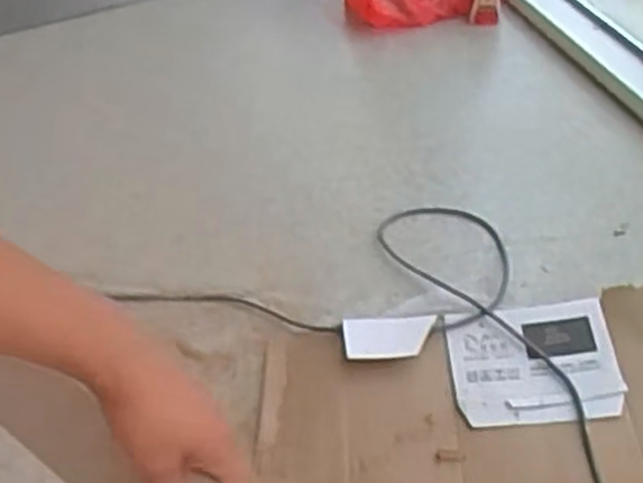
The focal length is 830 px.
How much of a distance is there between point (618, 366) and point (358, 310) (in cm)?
34.9

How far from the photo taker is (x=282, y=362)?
3.603 ft

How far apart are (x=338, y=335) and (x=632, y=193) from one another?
49.9 cm

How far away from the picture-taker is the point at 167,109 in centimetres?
156.8

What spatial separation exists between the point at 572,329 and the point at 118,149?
86.0cm

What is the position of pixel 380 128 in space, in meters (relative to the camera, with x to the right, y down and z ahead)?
(0.106, -0.200, 1.433)

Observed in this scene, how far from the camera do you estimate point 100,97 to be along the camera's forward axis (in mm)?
1616

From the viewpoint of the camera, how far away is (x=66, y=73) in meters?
1.697

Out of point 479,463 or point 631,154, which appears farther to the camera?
point 631,154

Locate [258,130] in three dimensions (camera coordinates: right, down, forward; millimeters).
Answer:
(-111, -202, 1481)

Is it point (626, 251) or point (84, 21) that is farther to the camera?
point (84, 21)

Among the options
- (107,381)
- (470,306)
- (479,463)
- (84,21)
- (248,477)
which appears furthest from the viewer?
(84,21)

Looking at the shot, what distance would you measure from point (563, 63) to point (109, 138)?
33.21 inches

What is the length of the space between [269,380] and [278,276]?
183 mm

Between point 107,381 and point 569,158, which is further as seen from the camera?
point 569,158

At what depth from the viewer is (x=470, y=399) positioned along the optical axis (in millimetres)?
1022

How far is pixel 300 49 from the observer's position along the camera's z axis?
65.66 inches

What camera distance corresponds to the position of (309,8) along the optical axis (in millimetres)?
1751

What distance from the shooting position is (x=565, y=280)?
114.5 centimetres

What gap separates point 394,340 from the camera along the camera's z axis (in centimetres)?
108.1

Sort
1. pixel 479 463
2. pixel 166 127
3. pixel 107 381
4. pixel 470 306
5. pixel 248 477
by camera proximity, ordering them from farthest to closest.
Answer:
1. pixel 166 127
2. pixel 470 306
3. pixel 479 463
4. pixel 248 477
5. pixel 107 381

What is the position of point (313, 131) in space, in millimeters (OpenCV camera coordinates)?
(-12, -196, 1450)

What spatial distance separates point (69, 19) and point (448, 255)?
1.075 m
